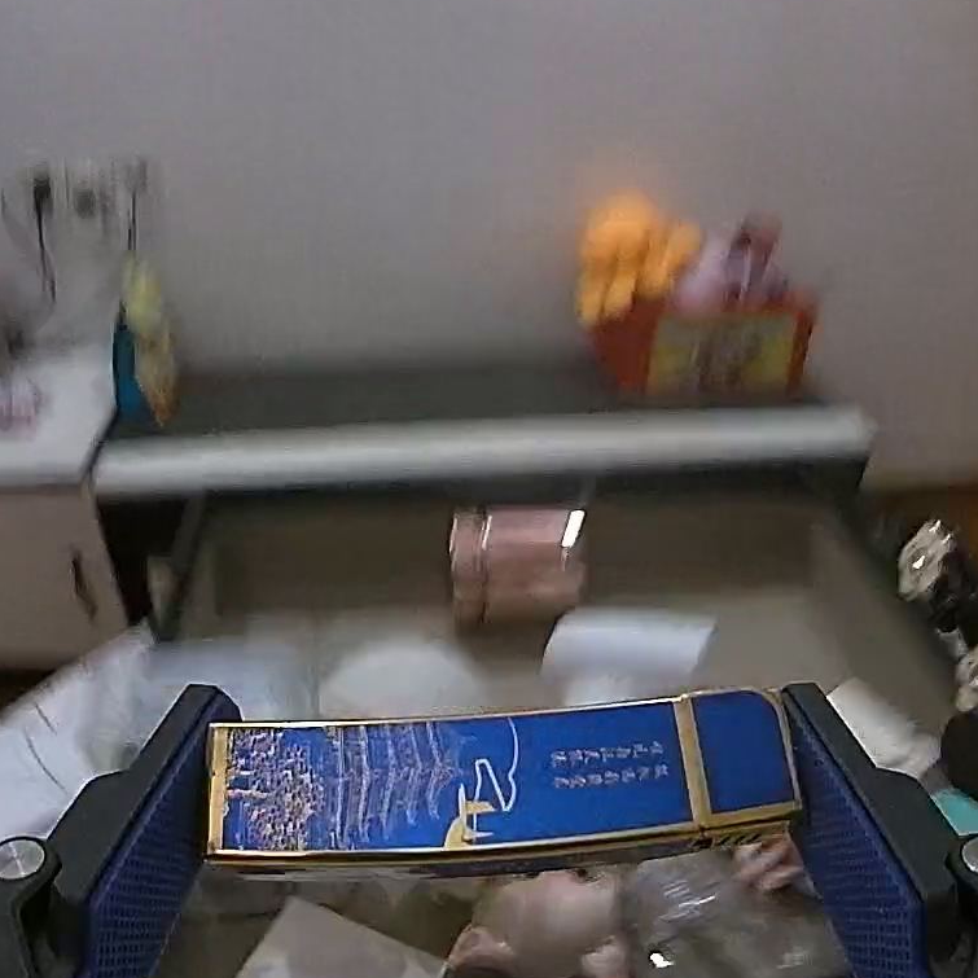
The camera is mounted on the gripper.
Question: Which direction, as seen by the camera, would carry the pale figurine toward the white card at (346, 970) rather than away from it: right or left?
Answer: Left.

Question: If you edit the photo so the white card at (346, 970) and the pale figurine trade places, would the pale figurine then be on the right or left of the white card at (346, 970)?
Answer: Left.

